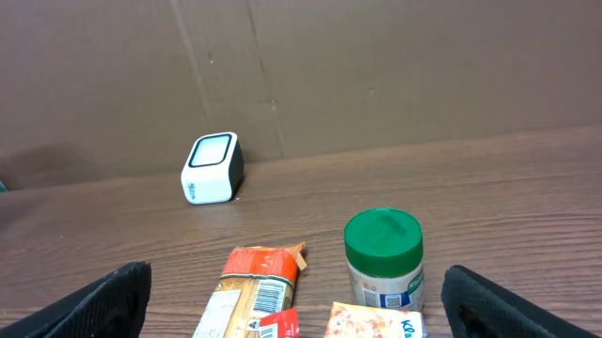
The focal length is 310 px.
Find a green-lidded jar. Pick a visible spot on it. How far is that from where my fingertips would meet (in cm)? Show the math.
Where the fingertips would meet: pixel (297, 279), depth ≈ 9.5 cm
Green-lidded jar: pixel (383, 231), depth ≈ 26.1 cm
Forward = object depth - fingertip depth = 26.1 - 9.5 = 16.6 cm
Right of the fingertips ≈ 7.3 cm
Down from the fingertips ≈ 2.0 cm
Distance = √(forward² + right² + down²) = √(16.6² + 7.3² + 2.0²) = 18.2 cm
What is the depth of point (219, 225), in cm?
47.1
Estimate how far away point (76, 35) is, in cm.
61.6
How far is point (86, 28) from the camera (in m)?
0.61
